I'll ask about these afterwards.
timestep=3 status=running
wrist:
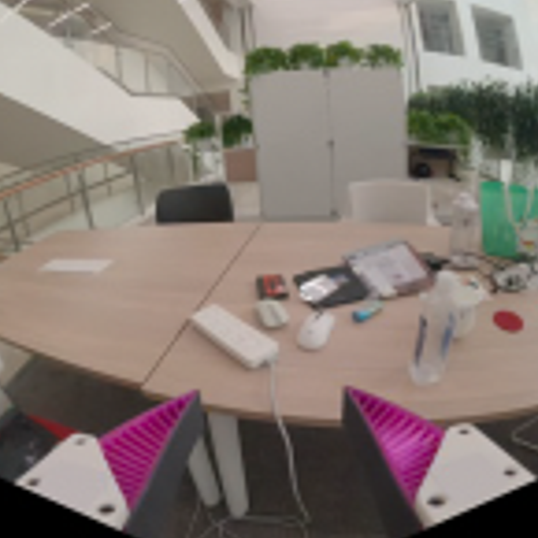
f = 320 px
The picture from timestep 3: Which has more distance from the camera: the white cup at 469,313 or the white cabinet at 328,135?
the white cabinet

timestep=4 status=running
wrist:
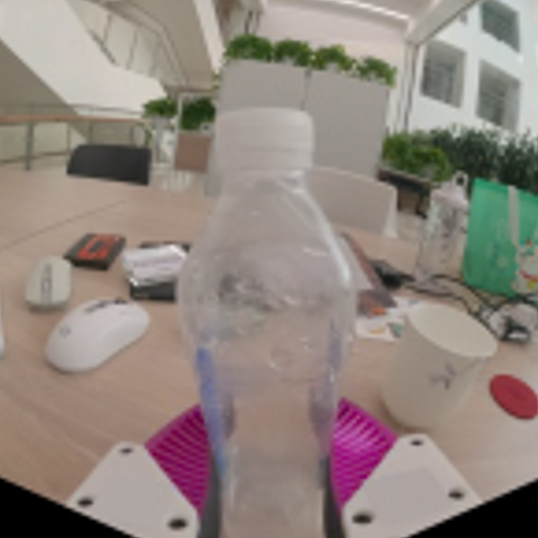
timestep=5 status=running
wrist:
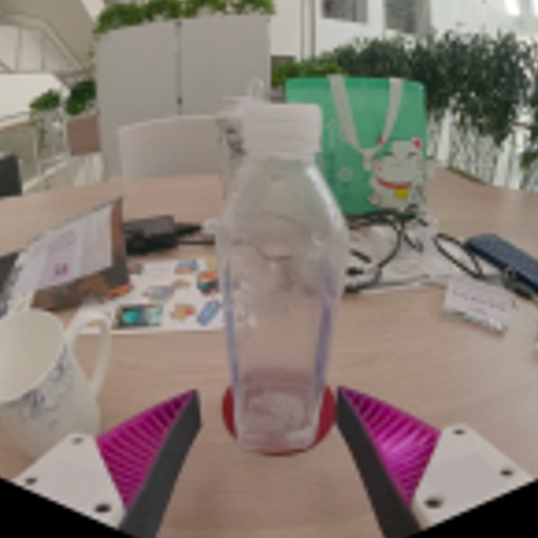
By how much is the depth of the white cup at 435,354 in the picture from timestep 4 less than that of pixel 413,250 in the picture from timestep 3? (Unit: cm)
73 centimetres

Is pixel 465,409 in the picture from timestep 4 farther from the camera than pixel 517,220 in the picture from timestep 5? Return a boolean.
false

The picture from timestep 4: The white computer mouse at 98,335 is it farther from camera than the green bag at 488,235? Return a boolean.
false

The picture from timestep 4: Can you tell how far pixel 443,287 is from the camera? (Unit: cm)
59 centimetres

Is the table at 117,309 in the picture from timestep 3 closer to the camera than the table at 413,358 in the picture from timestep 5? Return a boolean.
false

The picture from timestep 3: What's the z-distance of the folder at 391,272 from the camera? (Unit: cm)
89 centimetres

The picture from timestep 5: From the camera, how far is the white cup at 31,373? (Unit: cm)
19 centimetres

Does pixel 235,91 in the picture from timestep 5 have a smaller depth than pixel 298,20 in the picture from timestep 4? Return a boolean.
true

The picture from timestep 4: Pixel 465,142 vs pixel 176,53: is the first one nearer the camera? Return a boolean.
true

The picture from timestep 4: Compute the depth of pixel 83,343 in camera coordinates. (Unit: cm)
25 centimetres

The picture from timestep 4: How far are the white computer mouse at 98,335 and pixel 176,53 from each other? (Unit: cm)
713 centimetres

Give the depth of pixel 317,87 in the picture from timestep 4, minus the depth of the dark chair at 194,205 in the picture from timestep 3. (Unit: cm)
72 centimetres

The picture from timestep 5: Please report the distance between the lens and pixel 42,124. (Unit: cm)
244 centimetres

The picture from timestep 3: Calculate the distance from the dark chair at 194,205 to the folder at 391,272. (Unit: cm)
132 centimetres

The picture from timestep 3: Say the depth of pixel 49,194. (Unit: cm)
346 centimetres

